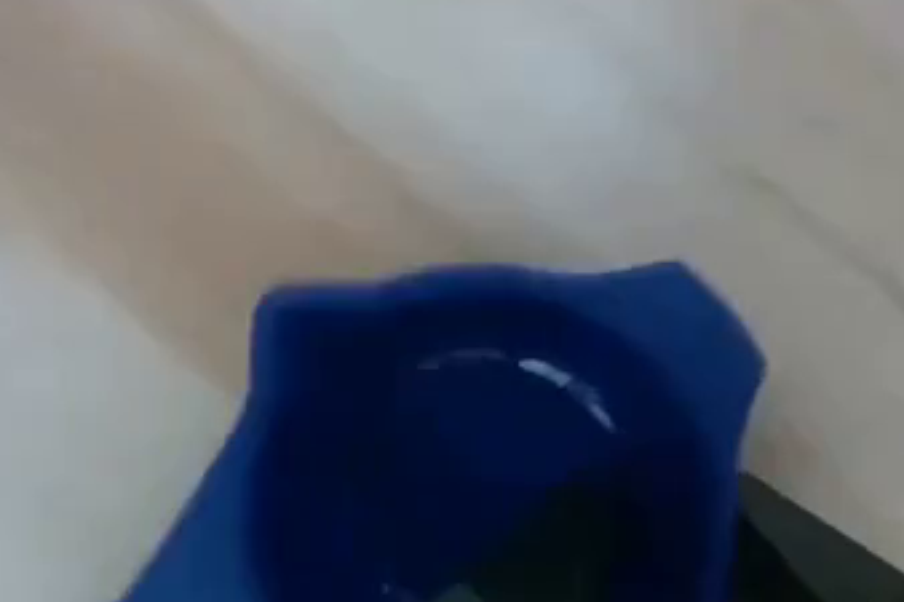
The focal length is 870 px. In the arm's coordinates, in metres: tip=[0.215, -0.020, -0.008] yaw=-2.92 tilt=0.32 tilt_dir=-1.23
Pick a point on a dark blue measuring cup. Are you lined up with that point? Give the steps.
Dark blue measuring cup: pixel (434, 456)
Going straight down, the gripper lands at: (665, 515)
Gap right in the picture ≈ -0.027 m
Gap up in the picture ≈ 0.009 m
Picture right, in the arm's axes = (cos(yaw), sin(yaw)) = (cos(-2.92), sin(-2.92)) = (-0.976, -0.220)
Picture up, in the arm's axes = (-sin(yaw), cos(yaw)) = (0.220, -0.976)
Move = gap right × picture right + gap up × picture up = -0.027 × (-0.976, -0.220) + 0.009 × (0.220, -0.976) = (0.028, -0.003) m
Target = tip + move = (0.215, -0.020) + (0.028, -0.003) = (0.243, -0.023) m
Distance to move = √(0.028² + (-0.003)²) = 0.028 m
Lined up (within 0.02 m)? 0.028 ≥ 0.02, so no
